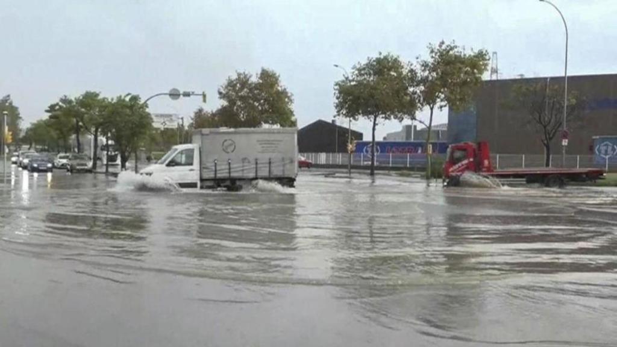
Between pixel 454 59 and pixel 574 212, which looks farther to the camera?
pixel 454 59

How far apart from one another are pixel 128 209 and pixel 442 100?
29.7m

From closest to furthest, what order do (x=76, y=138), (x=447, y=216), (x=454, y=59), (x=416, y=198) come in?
(x=447, y=216)
(x=416, y=198)
(x=454, y=59)
(x=76, y=138)

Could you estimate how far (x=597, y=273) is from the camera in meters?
9.97

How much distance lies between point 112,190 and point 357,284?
67.6 feet

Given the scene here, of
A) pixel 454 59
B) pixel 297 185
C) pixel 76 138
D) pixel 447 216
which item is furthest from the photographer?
pixel 76 138

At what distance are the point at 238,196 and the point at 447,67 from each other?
75.5 feet

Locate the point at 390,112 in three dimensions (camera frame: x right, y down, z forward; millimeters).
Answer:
(6067, -4511, 50938)

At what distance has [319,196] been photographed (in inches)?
993

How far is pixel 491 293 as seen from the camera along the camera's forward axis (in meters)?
8.40

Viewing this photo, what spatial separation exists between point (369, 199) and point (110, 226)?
11.1m

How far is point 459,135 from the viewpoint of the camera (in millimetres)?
77000

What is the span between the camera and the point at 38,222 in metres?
15.3

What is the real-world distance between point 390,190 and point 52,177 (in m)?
23.4

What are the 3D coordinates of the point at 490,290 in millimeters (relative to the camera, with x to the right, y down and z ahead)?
(2257, 1448, 8578)

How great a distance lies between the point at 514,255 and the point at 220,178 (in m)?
18.5

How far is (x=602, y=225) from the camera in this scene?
1684 centimetres

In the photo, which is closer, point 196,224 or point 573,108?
point 196,224

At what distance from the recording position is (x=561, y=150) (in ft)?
215

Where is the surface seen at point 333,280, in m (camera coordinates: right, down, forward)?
(0.33, 1.41, 9.08)

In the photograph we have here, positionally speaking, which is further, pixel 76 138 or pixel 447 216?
pixel 76 138

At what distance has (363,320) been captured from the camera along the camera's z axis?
23.0ft

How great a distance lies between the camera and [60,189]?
28031 mm
